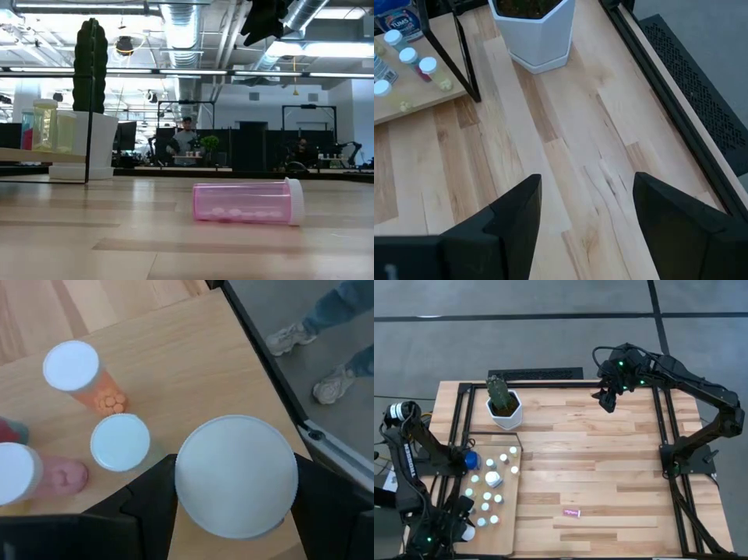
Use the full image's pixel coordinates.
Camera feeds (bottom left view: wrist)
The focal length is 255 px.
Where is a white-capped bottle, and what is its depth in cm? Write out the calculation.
Location: (236, 475)
Endpoints: (236, 414), (236, 538)
Apparent size = 538 − 414 = 124 px
True size ≈ 4.2 cm
Distance from the camera = focal length × true size ÷ apparent size = 255 × 4.2 ÷ 124 = 8.6 cm
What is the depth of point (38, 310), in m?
0.242
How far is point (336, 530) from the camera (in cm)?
6.8
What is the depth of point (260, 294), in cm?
122.6
